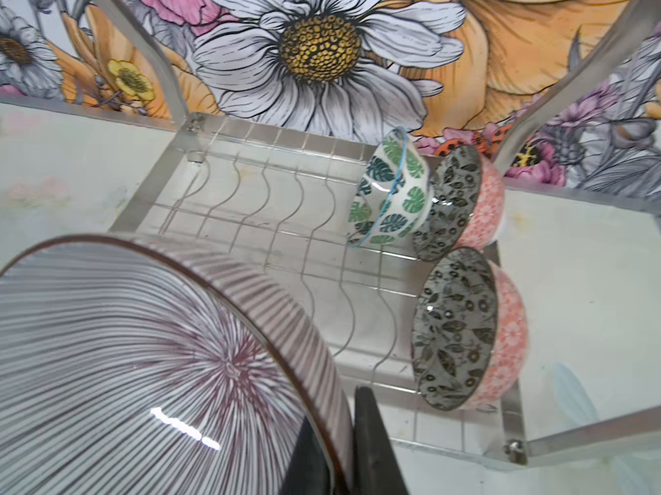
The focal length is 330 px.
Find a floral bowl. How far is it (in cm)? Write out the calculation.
Location: (392, 199)
Opposite edges: (376, 243), (414, 143)
Size in pixels = √((414 − 376)² + (243 − 143)²) = 107 px
Real size ≈ 9.4 cm
Depth = focal length × real size ÷ size in pixels = 330 × 9.4 ÷ 107 = 29.0 cm
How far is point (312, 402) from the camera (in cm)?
6.3
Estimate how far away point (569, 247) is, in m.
0.419
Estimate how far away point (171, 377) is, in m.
0.120
